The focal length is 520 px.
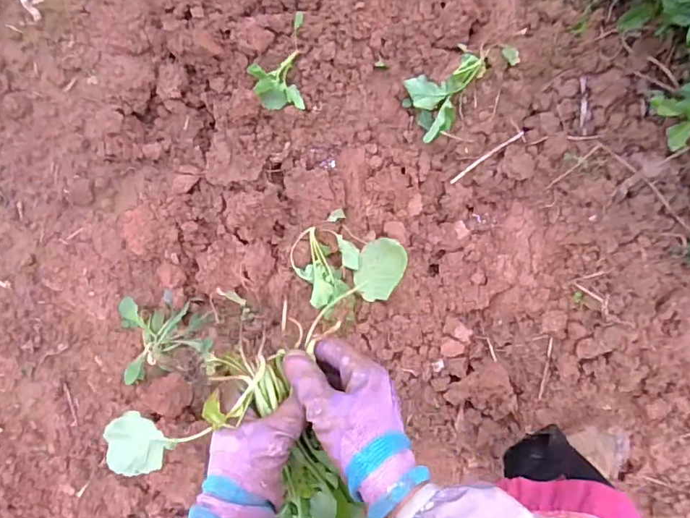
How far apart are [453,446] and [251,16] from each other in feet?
3.194

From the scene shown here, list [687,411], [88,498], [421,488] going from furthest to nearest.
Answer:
[88,498] > [687,411] > [421,488]

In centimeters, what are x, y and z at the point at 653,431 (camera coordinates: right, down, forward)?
(57.3, 32.0, 95.8)

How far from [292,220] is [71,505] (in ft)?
2.520

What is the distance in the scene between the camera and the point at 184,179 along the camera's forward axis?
106.4 centimetres

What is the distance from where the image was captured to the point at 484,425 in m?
1.060

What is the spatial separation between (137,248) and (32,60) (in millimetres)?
471

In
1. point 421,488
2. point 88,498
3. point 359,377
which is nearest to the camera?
point 421,488

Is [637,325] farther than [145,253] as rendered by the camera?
No

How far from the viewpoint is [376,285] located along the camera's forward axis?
420 millimetres

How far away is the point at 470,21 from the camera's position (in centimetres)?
102.9

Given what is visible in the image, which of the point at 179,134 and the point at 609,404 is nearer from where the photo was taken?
the point at 609,404

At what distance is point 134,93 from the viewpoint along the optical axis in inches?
41.21

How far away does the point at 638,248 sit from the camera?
0.960 metres

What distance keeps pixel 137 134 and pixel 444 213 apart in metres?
0.656

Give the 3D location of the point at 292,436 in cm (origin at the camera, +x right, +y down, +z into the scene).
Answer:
(-3.9, 13.3, 38.8)

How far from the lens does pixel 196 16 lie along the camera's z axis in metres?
1.030

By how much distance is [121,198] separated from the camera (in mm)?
1116

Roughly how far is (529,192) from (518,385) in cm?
38.1

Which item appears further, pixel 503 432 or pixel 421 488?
pixel 503 432

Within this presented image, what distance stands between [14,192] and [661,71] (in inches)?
52.36

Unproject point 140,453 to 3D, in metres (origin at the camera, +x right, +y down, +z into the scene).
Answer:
(-0.181, 0.172, 0.458)

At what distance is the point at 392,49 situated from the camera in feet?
3.409
